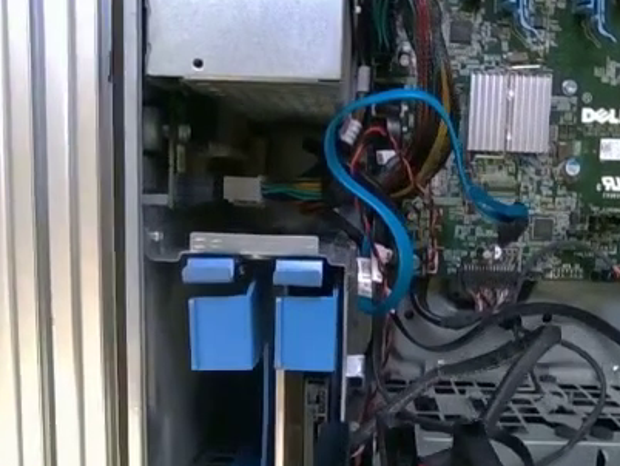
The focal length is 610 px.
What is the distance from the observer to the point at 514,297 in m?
0.332

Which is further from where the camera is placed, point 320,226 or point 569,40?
point 569,40

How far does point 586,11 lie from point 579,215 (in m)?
0.108

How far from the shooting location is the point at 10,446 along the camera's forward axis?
379mm

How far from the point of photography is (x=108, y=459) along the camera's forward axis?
0.377 metres

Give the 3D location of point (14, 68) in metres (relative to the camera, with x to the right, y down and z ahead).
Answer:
(-0.171, -0.095, 0.368)

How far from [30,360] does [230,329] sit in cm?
22.1

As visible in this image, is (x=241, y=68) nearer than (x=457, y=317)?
Yes

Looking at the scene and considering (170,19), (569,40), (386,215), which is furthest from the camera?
(569,40)

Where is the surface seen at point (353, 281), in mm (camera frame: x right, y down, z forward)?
(16, 18, 225)

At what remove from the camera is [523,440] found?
0.267 metres

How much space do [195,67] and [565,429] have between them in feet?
0.746

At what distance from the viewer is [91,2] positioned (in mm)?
365

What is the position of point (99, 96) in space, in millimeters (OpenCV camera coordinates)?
(-123, -80, 368)

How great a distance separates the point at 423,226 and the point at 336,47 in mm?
163

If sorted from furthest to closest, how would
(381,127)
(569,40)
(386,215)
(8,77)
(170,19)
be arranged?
1. (8,77)
2. (569,40)
3. (381,127)
4. (386,215)
5. (170,19)

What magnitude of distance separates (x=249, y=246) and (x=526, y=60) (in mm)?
205

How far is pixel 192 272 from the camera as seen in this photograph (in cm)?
20.8

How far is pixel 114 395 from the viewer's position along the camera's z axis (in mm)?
376

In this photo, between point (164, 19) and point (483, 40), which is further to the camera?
point (483, 40)

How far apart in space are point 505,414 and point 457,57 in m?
0.189

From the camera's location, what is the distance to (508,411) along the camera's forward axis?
0.303m

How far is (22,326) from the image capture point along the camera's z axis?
0.375m
